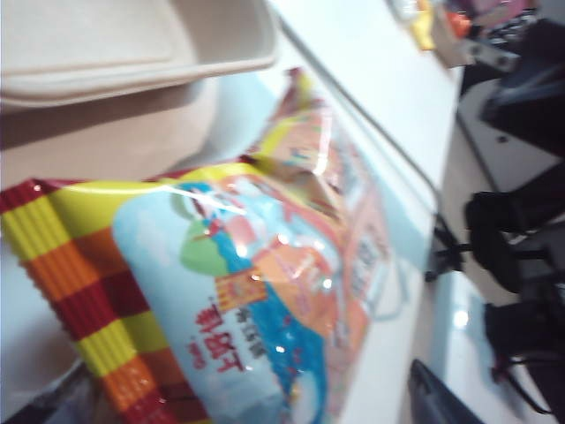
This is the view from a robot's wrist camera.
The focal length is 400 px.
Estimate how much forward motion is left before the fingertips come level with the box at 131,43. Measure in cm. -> 14.7
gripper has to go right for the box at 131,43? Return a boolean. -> false
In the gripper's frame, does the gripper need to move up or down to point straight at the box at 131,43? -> up
